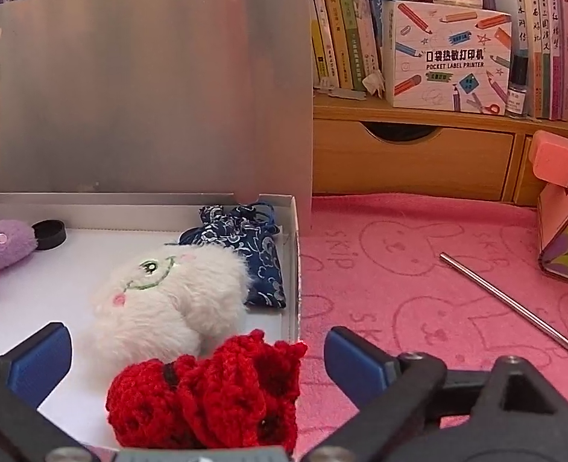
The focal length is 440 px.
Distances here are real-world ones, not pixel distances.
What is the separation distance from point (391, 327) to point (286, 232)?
104 millimetres

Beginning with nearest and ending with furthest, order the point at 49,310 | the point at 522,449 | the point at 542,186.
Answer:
the point at 522,449 → the point at 49,310 → the point at 542,186

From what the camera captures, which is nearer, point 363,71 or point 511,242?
point 511,242

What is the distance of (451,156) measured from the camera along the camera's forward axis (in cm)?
39.7

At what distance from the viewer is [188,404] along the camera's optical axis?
0.530ft

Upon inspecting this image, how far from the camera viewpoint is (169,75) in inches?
13.59

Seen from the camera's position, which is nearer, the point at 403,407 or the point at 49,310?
the point at 403,407

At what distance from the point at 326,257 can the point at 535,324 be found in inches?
6.59

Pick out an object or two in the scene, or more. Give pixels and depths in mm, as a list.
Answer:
- red knit (207, 399): 159 mm
- table (418, 296): 306 mm
- white plush (168, 302): 228 mm

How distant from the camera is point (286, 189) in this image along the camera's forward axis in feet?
1.188

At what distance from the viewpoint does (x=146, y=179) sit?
0.363m

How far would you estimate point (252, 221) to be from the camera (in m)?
0.325

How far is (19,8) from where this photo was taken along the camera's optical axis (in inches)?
12.88

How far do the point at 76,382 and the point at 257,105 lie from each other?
244 mm

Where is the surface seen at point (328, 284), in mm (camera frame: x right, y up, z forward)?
(32, -37, 314)

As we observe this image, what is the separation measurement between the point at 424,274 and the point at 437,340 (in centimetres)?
7.1

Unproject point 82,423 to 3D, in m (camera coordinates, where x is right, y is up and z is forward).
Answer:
(-0.098, -0.099, 0.197)

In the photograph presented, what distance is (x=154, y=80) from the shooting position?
34.6 centimetres
